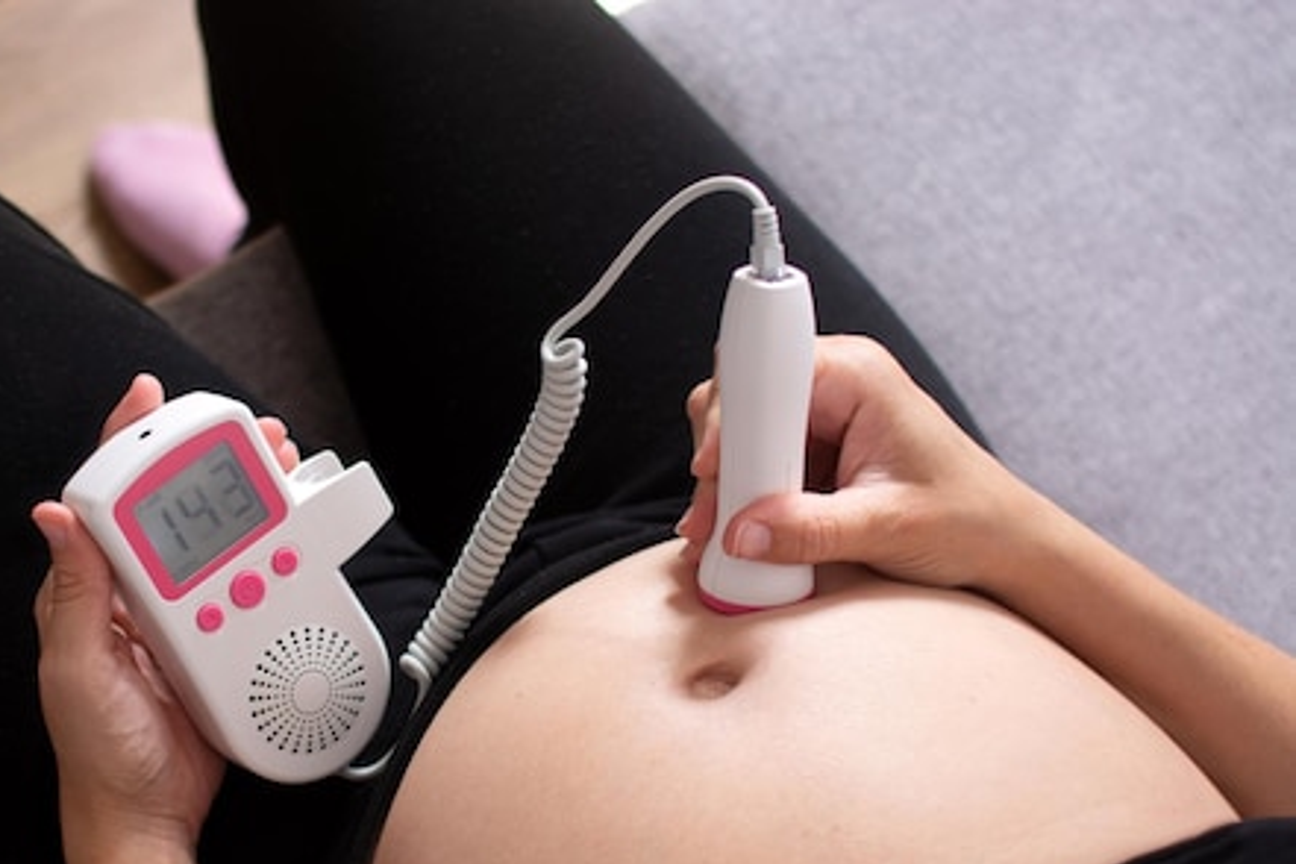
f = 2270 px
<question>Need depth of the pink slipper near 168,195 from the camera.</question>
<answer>117.4cm.</answer>
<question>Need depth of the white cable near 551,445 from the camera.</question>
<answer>74.3cm.</answer>
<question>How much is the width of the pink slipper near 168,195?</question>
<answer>9.0cm.</answer>
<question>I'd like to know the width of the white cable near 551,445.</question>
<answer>1.4cm.</answer>
